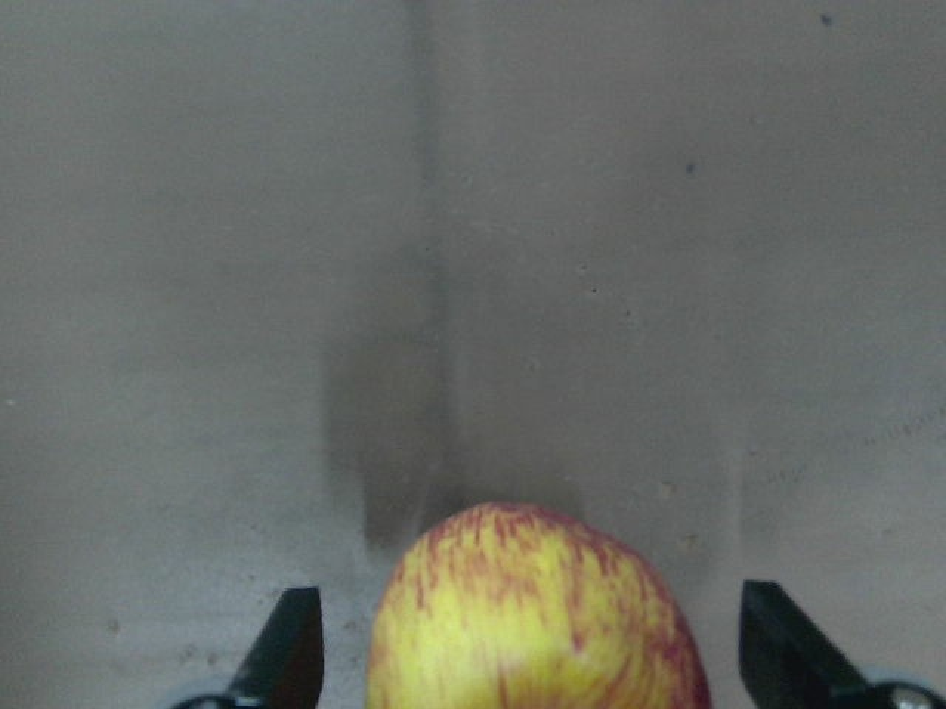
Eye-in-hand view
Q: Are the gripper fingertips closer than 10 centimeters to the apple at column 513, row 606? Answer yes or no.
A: yes
